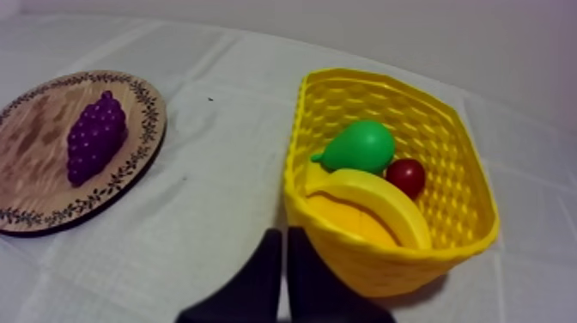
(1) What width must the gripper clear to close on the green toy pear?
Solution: about 5.1 cm
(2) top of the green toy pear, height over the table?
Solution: about 6.1 cm
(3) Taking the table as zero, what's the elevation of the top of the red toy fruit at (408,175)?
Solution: about 4.2 cm
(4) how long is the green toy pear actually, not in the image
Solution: about 7.2 cm
